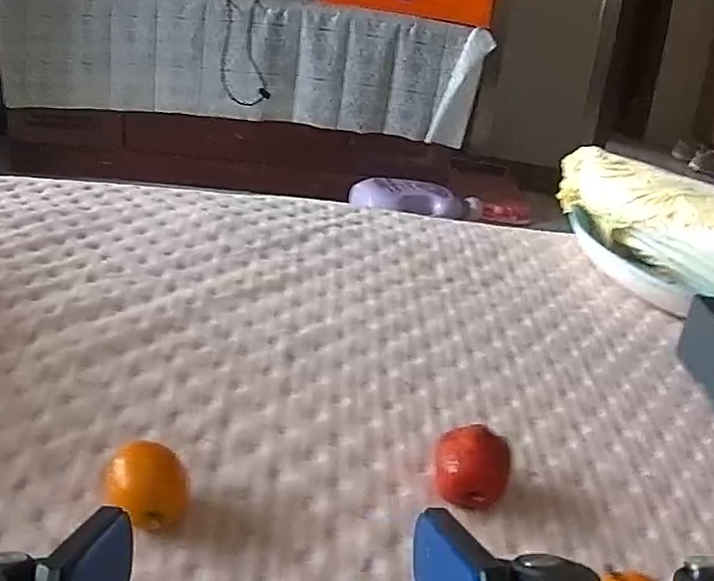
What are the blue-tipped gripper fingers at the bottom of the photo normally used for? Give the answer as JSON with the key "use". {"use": "grasping and holding objects"}
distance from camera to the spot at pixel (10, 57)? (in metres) 1.68
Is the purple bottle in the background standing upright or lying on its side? Lying on its side
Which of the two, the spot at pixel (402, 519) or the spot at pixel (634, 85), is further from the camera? spot at pixel (634, 85)
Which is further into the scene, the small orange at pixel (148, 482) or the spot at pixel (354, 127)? spot at pixel (354, 127)
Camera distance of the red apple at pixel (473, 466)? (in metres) 0.29
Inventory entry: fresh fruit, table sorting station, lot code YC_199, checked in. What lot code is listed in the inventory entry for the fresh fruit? YC_199
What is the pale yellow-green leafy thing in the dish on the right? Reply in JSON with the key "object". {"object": "cabbage"}
